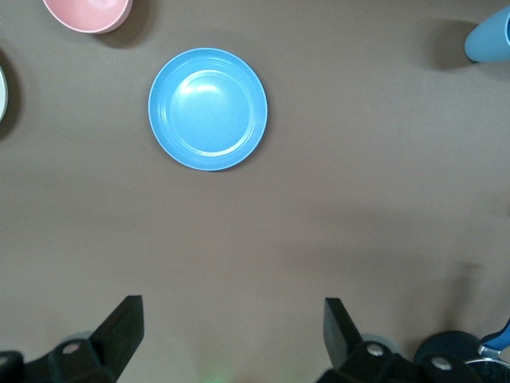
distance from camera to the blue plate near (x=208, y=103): 53.0cm
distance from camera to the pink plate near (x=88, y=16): 48.9cm
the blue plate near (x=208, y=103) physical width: 20.0cm
